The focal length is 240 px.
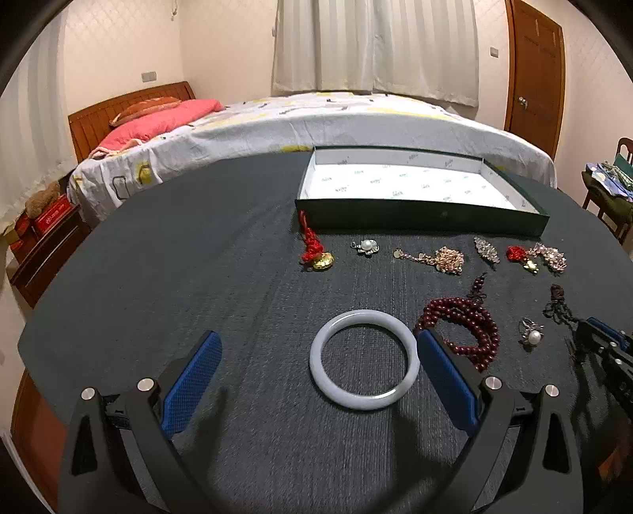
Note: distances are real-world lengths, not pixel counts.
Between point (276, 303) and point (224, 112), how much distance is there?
1403mm

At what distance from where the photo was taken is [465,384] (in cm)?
6.5

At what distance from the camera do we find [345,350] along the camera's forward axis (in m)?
0.151

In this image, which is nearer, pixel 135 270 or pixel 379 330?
pixel 379 330

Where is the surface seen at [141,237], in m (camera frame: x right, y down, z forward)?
(-0.262, -0.041, 0.284)

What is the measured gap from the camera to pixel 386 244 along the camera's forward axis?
229 millimetres

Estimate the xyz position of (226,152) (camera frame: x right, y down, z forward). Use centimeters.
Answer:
(-26.6, -32.1, 60.1)

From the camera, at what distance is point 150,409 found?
0.051m

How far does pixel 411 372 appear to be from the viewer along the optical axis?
0.129m

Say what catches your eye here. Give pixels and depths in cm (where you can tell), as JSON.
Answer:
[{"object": "white jade bangle", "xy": [364, 359]}, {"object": "green tray", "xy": [419, 216], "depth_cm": 23.1}]

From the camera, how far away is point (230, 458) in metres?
0.098

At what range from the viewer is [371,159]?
39.0 centimetres

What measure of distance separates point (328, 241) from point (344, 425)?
16.8 cm

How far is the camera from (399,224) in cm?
24.1

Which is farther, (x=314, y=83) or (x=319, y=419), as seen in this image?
(x=314, y=83)

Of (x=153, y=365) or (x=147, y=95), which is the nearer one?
(x=153, y=365)

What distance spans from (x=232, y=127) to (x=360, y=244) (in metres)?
0.582

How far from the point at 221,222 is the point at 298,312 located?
7.01 inches
